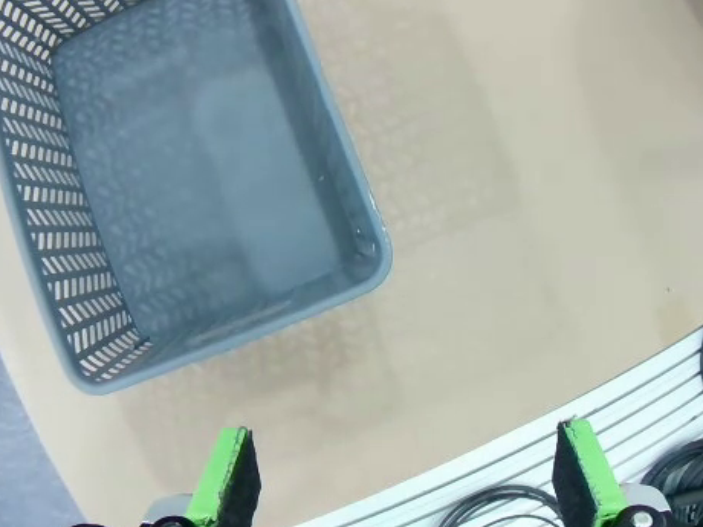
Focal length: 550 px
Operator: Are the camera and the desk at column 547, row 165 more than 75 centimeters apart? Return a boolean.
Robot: False
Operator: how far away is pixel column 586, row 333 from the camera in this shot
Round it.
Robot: 46 centimeters.
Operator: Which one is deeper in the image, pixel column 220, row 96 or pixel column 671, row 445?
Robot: Pixel column 671, row 445.
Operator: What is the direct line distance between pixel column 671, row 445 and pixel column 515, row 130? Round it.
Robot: 49 centimeters.
